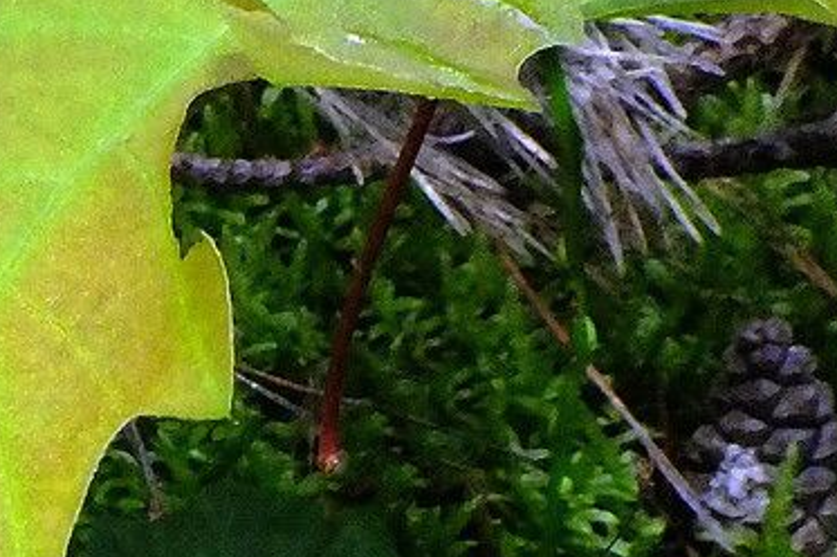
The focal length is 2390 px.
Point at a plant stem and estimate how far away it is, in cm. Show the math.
Pixel: (362, 284)
Edges: (317, 463), (425, 99)
Apparent size = sqrt((425 - 317)^2 + (463 - 99)^2) = 380 px
Actual size: about 5.4 cm
Depth = focal length * actual size / apparent size = 2390 * 5.4 / 380 = 34.0 cm
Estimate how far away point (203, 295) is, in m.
0.271
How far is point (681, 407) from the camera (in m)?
0.415
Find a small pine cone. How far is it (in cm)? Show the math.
Pixel: (766, 439)
Edges: (750, 324), (797, 551)
Apparent size = sqrt((797 - 750)^2 + (551 - 324)^2) = 232 px
Actual size: about 3.9 cm
Depth = focal length * actual size / apparent size = 2390 * 3.9 / 232 = 40.2 cm
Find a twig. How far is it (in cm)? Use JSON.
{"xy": [685, 158], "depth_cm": 41.9}
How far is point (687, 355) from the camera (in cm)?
41.6
